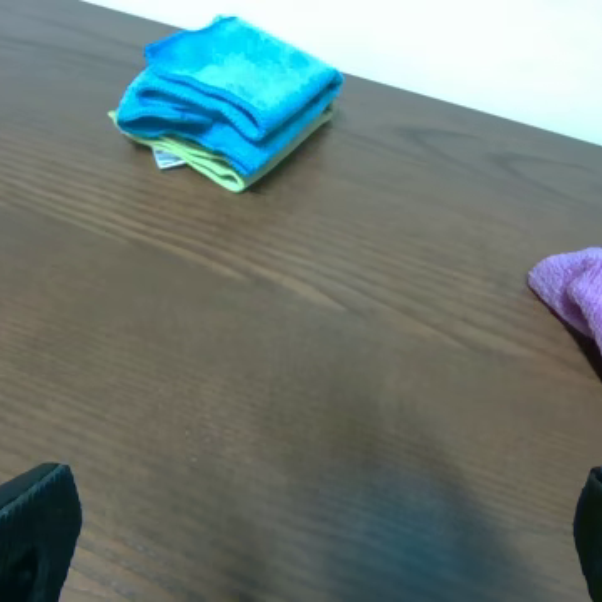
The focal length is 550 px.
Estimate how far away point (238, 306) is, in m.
0.311
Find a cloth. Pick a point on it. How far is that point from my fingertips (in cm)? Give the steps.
Where the fingertips would meet: pixel (318, 494), depth ≈ 9.5 cm
Cloth: pixel (231, 91), depth ≈ 35.2 cm
Forward = object depth - fingertip depth = 35.2 - 9.5 = 25.7 cm
Right of the fingertips ≈ -5.9 cm
Down from the fingertips ≈ -17.1 cm
Straight-line distance = √(forward² + right² + down²) = √(25.7² + (-5.9)² + (-17.1)²) = 31.4 cm
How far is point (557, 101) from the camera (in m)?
0.559
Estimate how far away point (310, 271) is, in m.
0.343
